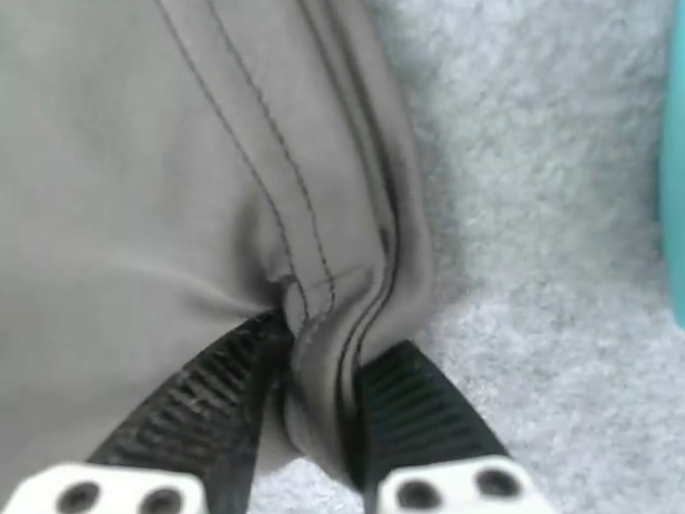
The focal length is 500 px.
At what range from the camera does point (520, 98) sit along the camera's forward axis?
95mm

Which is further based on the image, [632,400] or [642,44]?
[632,400]

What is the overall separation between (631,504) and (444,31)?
14.4 cm

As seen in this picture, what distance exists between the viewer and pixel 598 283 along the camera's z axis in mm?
114

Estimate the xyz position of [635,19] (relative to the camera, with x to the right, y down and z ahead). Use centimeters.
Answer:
(5.1, -4.1, 8.8)

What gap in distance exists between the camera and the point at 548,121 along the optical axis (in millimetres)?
97

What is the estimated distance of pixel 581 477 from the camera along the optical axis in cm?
14.4

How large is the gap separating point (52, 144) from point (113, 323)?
0.044m

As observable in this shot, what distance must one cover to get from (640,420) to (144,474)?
12.2cm

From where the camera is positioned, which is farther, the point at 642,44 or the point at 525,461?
the point at 525,461

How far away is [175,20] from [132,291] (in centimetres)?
6.1

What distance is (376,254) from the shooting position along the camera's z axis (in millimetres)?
106

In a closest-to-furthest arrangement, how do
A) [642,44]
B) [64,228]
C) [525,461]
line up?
[642,44] < [64,228] < [525,461]

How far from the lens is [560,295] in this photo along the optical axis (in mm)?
115

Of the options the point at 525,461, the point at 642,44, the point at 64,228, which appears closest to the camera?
the point at 642,44

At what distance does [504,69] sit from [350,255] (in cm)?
4.6

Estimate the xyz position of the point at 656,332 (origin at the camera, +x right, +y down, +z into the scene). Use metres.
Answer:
(0.073, 0.018, 0.120)

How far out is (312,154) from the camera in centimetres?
9.8

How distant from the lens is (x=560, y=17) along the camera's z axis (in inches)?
3.48

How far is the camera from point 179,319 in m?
0.121

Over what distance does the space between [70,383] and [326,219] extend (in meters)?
0.083

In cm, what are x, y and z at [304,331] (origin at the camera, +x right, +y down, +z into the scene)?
(-0.9, 1.7, 11.6)

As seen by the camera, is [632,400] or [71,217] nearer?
[71,217]
